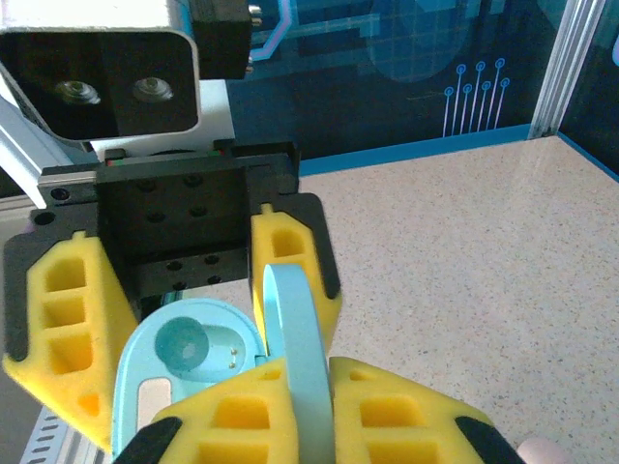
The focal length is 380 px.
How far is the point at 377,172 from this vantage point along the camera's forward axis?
0.703 m

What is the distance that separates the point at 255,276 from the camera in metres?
0.134

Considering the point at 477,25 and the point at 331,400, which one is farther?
the point at 477,25

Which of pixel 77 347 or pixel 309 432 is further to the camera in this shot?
pixel 77 347

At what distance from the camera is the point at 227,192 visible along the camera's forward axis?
144 millimetres

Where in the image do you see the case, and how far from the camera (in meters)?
[185, 353], 0.108 meters

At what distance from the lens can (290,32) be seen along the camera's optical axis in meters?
0.623

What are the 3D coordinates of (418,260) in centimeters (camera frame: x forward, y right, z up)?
(53.4, 15.1, -3.5)

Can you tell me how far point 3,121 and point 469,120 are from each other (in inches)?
29.72

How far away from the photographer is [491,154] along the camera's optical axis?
708 millimetres

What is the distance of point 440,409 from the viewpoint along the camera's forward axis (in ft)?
0.212

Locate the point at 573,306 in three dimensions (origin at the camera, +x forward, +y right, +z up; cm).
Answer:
(45.1, 31.5, -8.6)

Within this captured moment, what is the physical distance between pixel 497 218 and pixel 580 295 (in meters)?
0.160

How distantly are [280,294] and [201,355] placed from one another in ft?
0.136

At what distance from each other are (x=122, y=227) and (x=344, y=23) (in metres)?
0.612

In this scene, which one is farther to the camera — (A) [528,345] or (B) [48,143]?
(A) [528,345]

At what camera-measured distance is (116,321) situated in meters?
0.115

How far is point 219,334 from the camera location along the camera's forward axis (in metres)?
0.110
